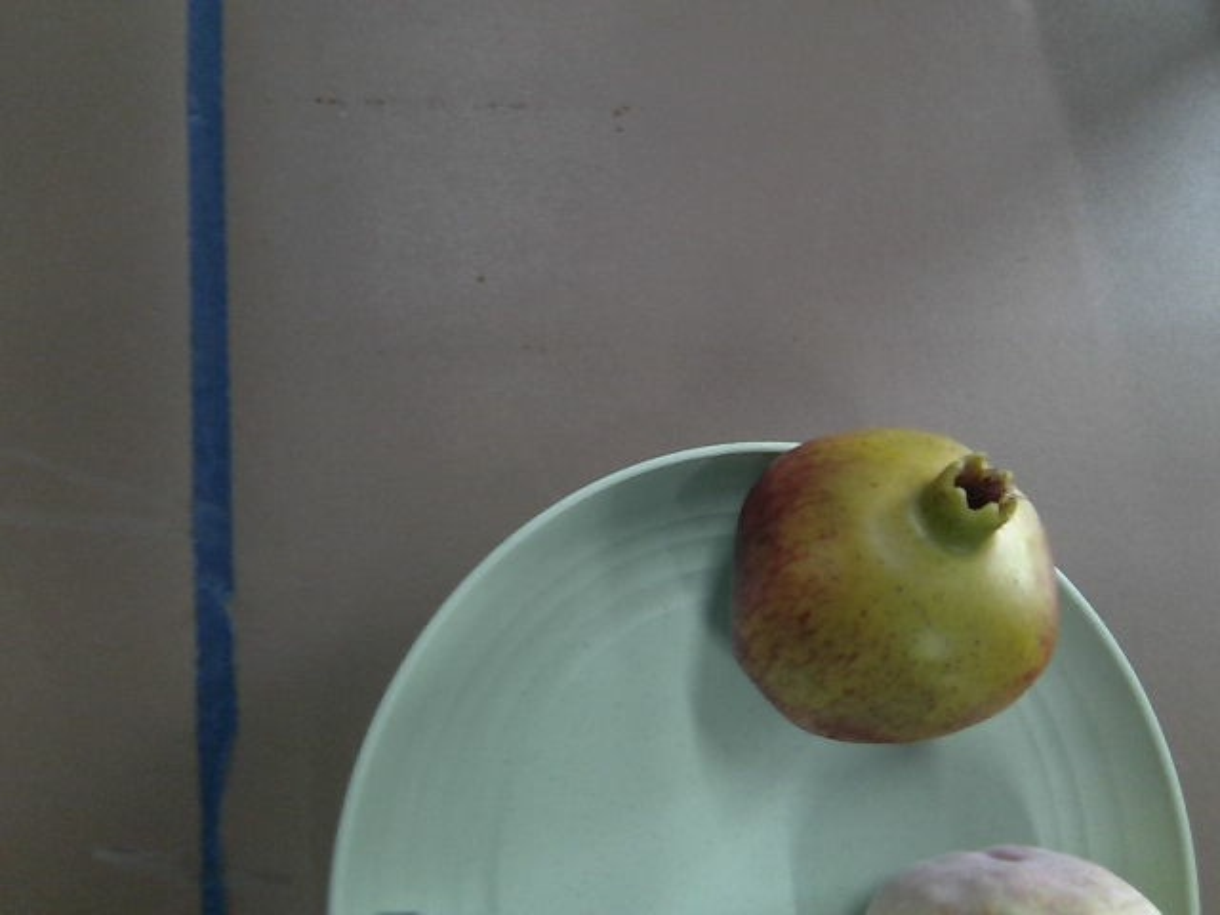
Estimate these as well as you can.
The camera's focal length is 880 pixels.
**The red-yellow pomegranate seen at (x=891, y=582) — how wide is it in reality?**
~7.5 cm

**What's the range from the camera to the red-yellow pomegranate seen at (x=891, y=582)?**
~19.7 cm

